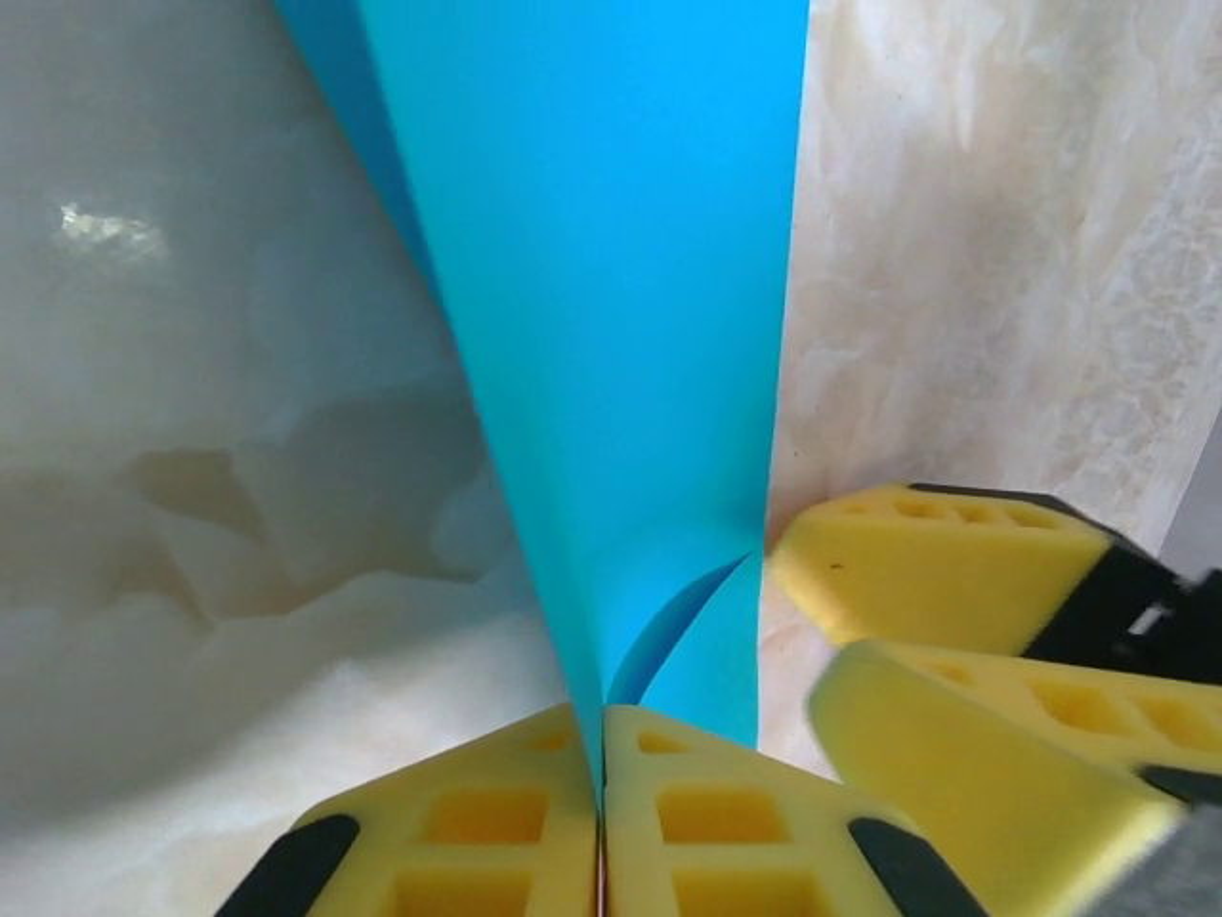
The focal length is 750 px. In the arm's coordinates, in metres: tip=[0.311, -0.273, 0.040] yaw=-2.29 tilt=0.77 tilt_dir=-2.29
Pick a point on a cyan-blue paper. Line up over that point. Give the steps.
Cyan-blue paper: pixel (596, 153)
Where the gripper would land: (482, 641)
Gap right in the image ~ 0.018 m
Gap up in the image ~ 0.066 m
Image right, in the arm's axes = (cos(yaw), sin(yaw)) = (cos(-2.29), sin(-2.29)) = (-0.659, -0.752)
Image up, in the arm's axes = (-sin(yaw), cos(yaw)) = (0.752, -0.659)
Move = gap right * image right + gap up * image up = 0.018 * (-0.659, -0.752) + 0.066 * (0.752, -0.659) = (0.038, -0.057) m
Target = tip + move = (0.311, -0.273) + (0.038, -0.057) = (0.349, -0.330) m
Distance to move = sqrt(0.038**2 + (-0.057)**2) = 0.069 m
Lined up before moving (within 0.02 m)? 0.069 >= 0.02, so no
